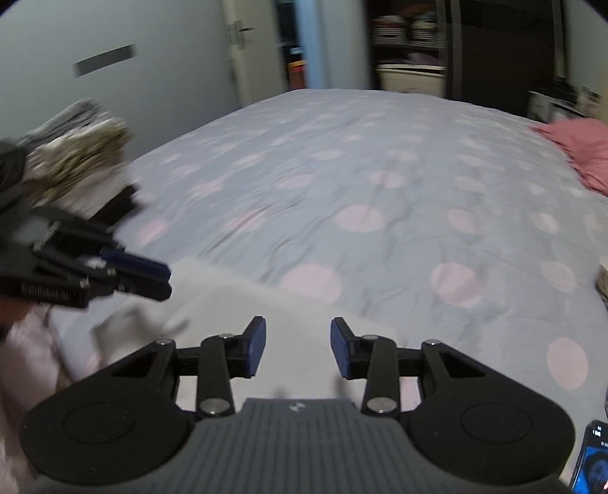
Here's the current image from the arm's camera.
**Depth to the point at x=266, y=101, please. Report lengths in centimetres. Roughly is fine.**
136 centimetres

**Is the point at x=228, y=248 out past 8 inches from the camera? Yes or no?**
yes

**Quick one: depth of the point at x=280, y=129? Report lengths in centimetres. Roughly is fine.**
87 centimetres

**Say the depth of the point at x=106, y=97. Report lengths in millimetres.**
1254 millimetres

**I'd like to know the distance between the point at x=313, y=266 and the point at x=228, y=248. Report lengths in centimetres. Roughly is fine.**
13 centimetres

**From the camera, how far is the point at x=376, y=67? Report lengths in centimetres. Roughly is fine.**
212 centimetres

